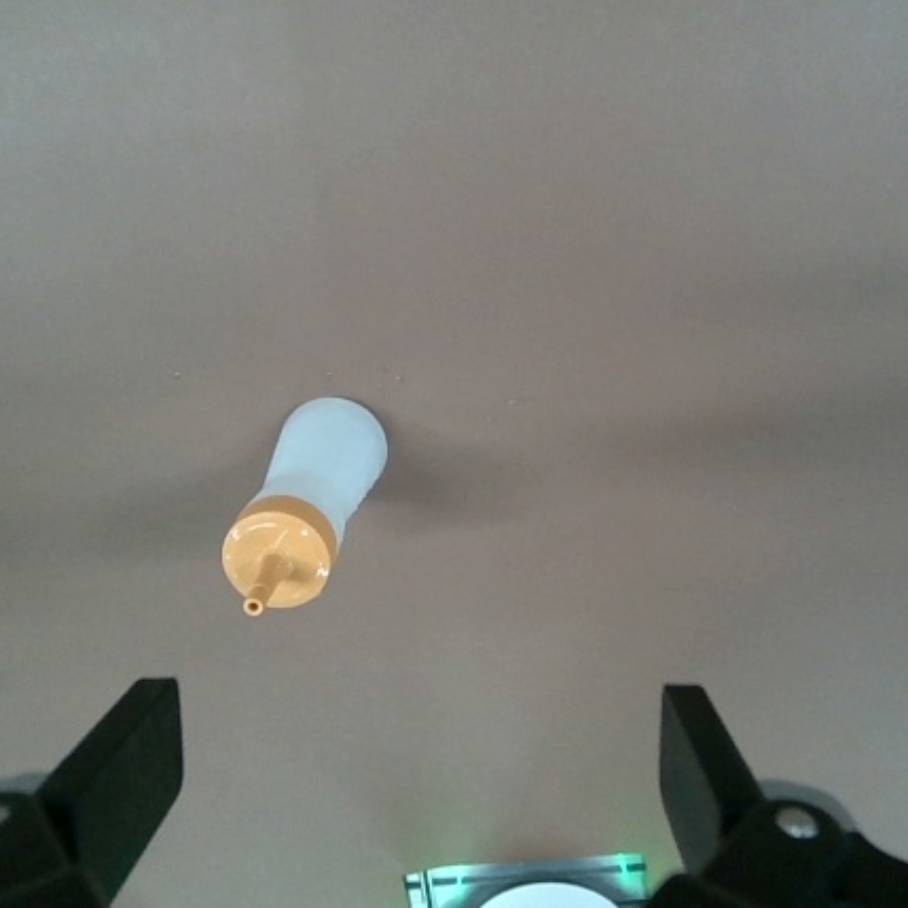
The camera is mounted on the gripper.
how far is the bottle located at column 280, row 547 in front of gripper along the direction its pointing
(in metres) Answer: 0.227m ahead.
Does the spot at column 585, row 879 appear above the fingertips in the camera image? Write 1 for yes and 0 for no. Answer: 0.
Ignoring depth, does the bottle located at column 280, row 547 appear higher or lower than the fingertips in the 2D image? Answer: The bottle located at column 280, row 547 is higher in the 2D image.
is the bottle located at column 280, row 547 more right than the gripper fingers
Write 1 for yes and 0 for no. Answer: 0
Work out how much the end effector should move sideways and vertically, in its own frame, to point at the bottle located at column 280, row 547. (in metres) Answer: The gripper should go 0.084m left and 0.035m down.
